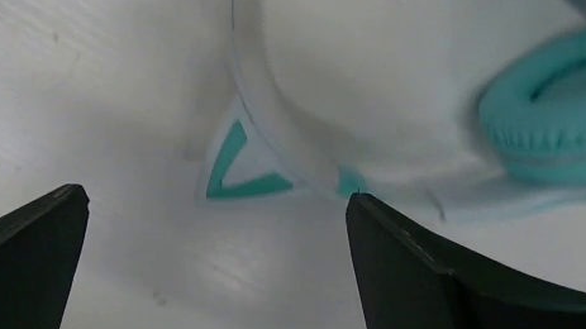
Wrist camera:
### Estimate the left/right move needed to align the gripper with the ear cup at pixel (558, 117).
A: 126 millimeters right B: 126 millimeters left
A

### Advance the TCP 21 millimeters along its approach direction: would it remain short of the ear cup at pixel (558, 117)?
A: No B: Yes
B

